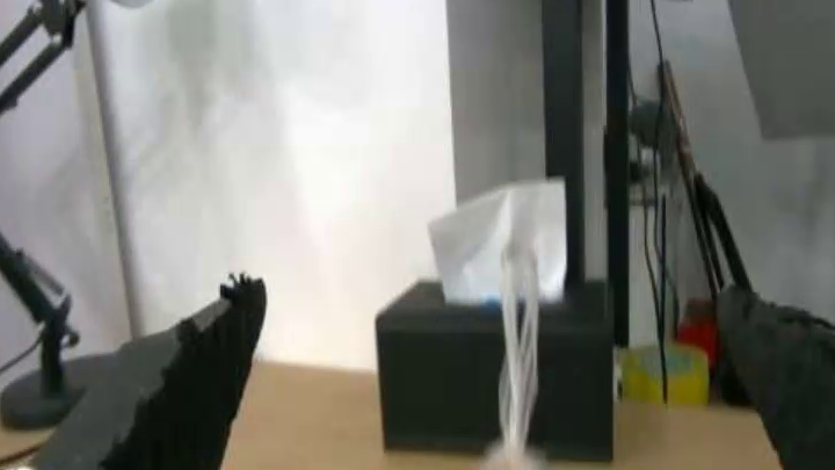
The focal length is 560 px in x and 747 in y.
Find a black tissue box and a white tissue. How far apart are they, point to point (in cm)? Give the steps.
Black tissue box: pixel (441, 352), depth ≈ 47.8 cm
White tissue: pixel (522, 212), depth ≈ 50.5 cm
Difference across the image ≈ 11.7 cm
Depth difference = 50.5 - 47.8 = 2.7 cm
Straight-line distance = √(difference across the image² + depth difference²) = √(11.7² + 2.7²) = 12.0 cm
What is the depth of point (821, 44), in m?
1.34
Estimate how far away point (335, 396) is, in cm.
63.4
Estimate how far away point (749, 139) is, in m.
2.37
